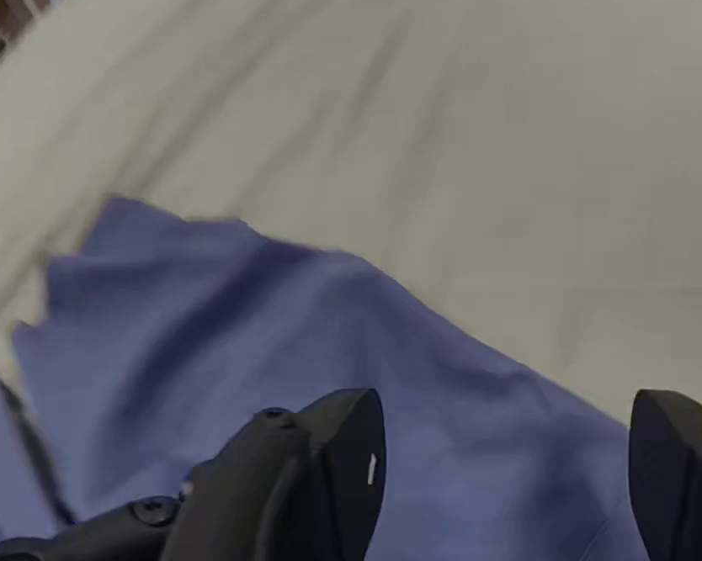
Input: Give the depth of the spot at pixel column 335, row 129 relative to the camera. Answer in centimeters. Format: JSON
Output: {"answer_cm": 26.4}
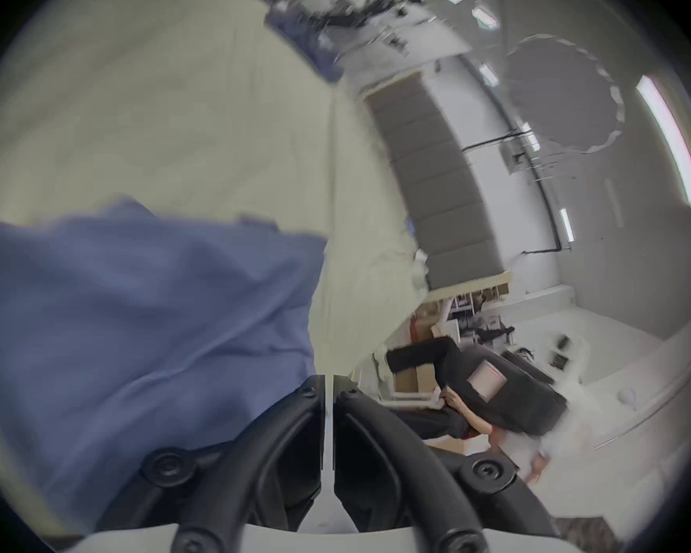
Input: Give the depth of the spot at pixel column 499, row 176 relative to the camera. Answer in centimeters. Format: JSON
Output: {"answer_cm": 510.8}
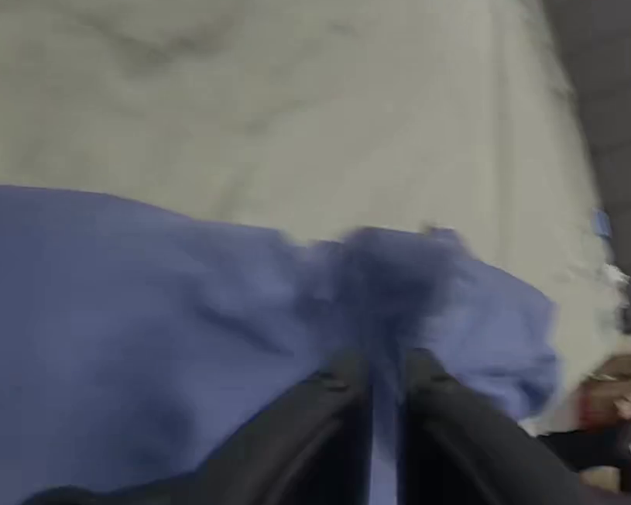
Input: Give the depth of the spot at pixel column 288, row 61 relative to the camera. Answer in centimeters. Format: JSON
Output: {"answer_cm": 24.4}
